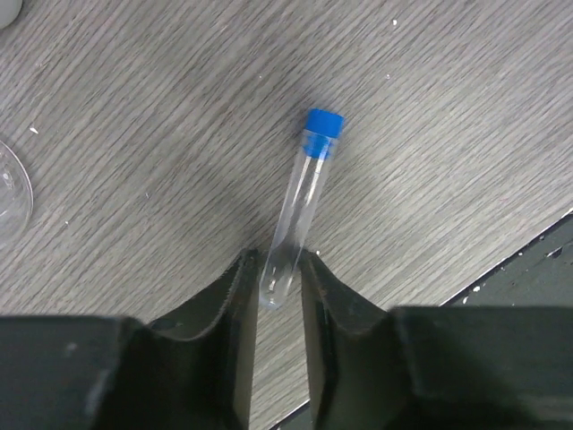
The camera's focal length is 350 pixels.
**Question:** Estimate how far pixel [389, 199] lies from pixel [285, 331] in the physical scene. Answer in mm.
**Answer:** 76 mm.

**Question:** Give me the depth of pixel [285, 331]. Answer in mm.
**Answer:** 163 mm.

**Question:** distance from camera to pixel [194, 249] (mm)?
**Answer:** 151 mm.

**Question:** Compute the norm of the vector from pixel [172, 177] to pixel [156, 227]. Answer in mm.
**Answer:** 23 mm.

